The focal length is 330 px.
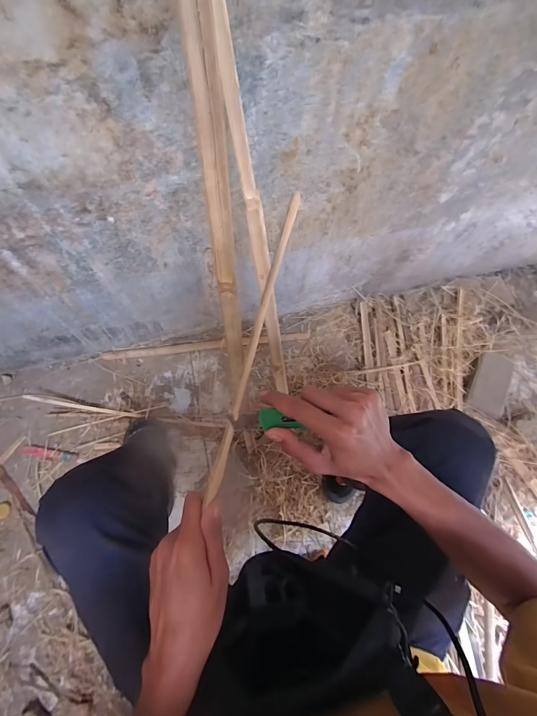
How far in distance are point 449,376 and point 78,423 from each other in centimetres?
114.0

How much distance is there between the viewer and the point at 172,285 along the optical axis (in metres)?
0.866

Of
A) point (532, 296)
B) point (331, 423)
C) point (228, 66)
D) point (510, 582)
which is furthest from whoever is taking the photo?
point (532, 296)

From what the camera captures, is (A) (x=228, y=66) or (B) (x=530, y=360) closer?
(A) (x=228, y=66)

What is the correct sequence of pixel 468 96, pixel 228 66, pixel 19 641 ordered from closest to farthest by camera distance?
pixel 228 66
pixel 468 96
pixel 19 641

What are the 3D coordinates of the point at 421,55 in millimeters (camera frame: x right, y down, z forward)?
(242, -482, 513)

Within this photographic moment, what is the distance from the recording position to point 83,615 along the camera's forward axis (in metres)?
0.410

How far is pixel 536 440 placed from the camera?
3.153 ft

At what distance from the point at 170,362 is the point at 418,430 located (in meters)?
0.799

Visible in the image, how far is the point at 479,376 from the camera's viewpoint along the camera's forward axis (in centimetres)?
100.4

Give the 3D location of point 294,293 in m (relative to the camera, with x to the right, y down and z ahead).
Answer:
(0.080, -0.208, 1.033)

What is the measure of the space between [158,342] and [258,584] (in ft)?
2.755

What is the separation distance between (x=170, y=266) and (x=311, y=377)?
21.08 inches

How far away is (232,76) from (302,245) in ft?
1.485

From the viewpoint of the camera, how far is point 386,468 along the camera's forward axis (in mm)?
344

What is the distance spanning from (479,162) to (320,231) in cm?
37.3

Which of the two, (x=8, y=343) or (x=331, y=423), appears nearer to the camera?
(x=331, y=423)

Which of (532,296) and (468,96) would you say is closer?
(468,96)

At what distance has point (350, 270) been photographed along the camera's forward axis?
3.291 feet

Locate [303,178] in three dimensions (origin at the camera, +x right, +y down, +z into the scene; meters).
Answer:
(0.071, -0.378, 0.674)

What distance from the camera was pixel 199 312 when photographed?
1.024 m

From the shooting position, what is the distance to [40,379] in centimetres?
100.4

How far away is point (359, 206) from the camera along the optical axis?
2.538 ft
